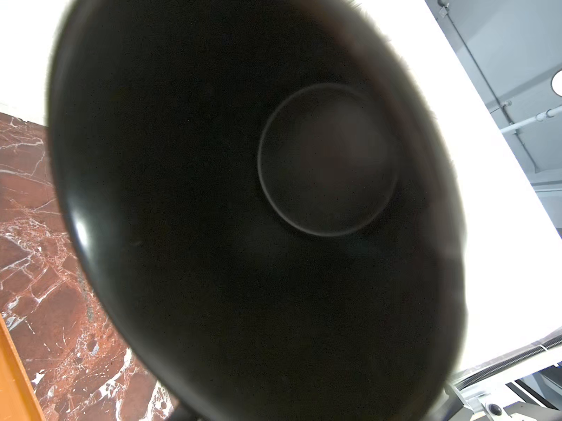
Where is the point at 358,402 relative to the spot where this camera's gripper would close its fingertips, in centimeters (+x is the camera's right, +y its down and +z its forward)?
(2.5, -0.9, -3.7)

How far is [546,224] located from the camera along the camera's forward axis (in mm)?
676

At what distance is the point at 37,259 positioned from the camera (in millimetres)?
324

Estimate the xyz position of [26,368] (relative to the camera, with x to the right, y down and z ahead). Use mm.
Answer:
(-305, 177, 263)

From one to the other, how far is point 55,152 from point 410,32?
883 mm

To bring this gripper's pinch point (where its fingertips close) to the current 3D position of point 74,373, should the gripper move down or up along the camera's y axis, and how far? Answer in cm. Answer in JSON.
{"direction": "down", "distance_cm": 15.8}

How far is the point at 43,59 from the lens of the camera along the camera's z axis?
15.03 inches

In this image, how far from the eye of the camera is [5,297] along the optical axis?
27.2 cm

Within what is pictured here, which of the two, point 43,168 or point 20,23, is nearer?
point 20,23

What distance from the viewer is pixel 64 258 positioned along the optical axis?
360 millimetres

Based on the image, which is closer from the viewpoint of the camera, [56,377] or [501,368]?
[56,377]

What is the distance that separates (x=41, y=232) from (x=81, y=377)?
0.696ft

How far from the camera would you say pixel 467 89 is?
2.236 feet

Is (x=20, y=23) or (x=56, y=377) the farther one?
(x=20, y=23)

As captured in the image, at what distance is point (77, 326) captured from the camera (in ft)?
1.096

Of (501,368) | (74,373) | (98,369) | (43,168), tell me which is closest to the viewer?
(74,373)

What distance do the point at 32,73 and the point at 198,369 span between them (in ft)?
1.948

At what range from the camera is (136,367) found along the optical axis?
39.5cm

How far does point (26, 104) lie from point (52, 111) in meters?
0.595

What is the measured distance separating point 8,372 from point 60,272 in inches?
5.28

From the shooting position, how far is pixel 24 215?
1.094 feet

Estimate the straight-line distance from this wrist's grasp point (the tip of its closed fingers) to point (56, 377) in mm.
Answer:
373

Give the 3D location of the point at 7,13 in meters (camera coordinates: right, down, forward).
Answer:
(-0.388, -0.262, 0.308)

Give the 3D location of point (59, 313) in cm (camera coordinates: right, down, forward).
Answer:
(-32.0, 14.0, 32.0)

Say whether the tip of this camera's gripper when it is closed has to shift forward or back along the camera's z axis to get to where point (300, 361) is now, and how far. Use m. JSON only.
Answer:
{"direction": "back", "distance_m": 0.024}

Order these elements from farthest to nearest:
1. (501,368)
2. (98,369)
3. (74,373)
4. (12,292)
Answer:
(501,368), (98,369), (74,373), (12,292)

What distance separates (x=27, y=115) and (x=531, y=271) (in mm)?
1227
